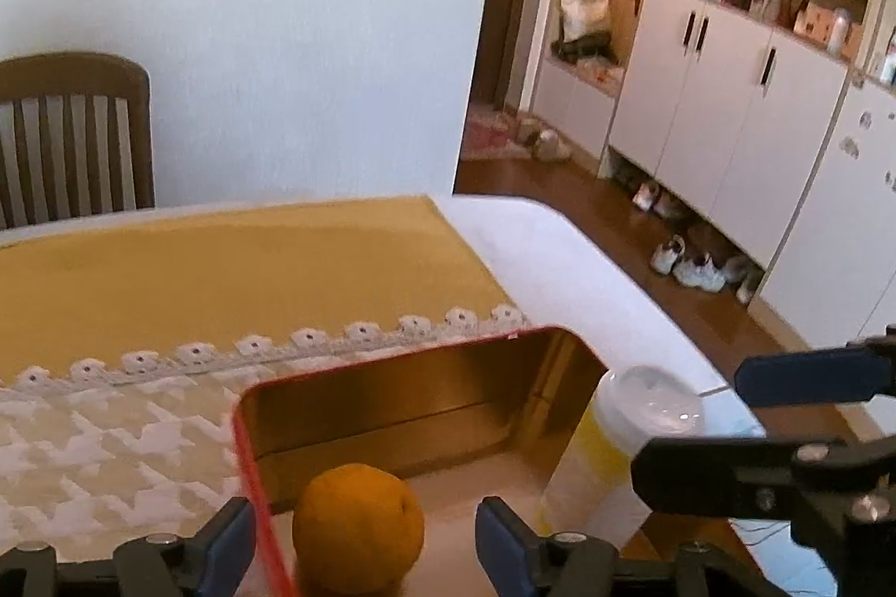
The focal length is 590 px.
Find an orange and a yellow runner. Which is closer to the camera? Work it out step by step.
Orange: at (357, 517), depth ≈ 21.6 cm
Yellow runner: at (217, 279), depth ≈ 40.3 cm
Depths: 21.6 < 40.3
Closer to the camera: orange
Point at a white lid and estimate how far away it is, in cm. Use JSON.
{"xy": [640, 403], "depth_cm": 18.9}
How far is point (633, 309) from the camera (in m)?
0.435
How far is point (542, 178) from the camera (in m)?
2.392
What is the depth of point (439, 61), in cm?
111.3
